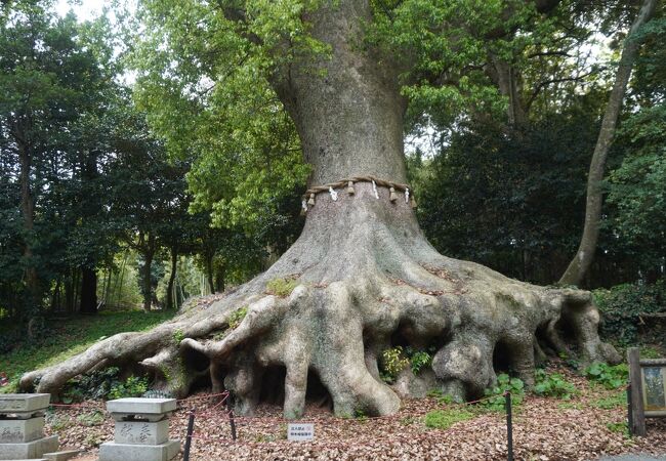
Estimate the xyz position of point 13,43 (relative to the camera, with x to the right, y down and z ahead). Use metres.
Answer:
(-9.99, -5.85, 15.97)

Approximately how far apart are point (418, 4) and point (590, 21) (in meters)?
9.70

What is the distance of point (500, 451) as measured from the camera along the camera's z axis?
17.4 ft

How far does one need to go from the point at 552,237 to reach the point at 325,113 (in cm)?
733

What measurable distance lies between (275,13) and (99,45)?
4.41 metres

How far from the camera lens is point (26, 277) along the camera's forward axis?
53.8 ft

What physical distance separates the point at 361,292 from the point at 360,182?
2.52 metres

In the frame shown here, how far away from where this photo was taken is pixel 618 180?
33.0ft

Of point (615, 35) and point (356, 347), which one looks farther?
point (615, 35)

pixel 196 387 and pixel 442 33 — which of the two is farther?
pixel 442 33

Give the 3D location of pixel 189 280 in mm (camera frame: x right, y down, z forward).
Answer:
(-10082, 3480, 35719)

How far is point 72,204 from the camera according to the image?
18.1 m

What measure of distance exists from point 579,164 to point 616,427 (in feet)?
28.4

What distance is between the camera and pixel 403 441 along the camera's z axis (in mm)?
5355

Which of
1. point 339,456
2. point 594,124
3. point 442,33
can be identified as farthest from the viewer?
point 594,124

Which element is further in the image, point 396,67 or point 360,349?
point 396,67

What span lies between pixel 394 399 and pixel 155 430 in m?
2.82

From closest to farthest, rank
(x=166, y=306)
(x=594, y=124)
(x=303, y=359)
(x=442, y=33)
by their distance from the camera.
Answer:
(x=303, y=359), (x=442, y=33), (x=594, y=124), (x=166, y=306)

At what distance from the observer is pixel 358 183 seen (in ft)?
29.4

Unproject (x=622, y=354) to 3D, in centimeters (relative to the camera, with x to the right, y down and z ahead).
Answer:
(535, 230, 943)

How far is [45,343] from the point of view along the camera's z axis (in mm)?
15789

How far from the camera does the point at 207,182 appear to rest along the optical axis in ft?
34.8

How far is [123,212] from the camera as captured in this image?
18641 mm
